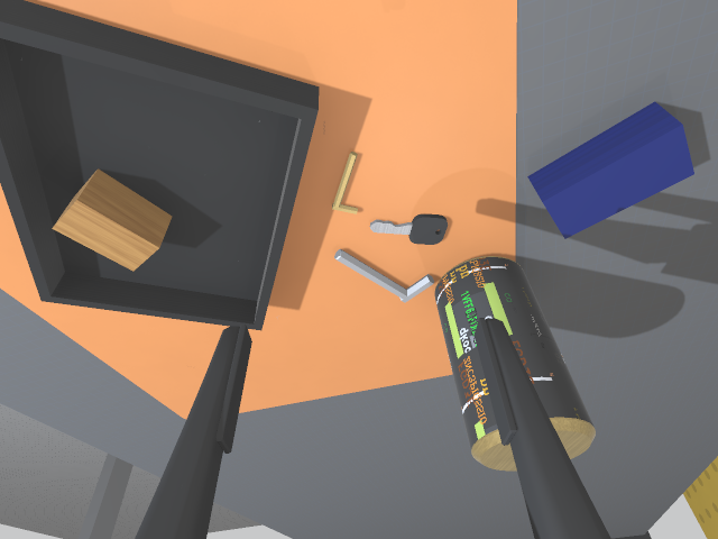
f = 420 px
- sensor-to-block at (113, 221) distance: 211 millimetres
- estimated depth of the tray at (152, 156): 216 millimetres
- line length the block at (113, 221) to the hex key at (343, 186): 121 millimetres
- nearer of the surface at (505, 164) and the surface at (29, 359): the surface at (505, 164)
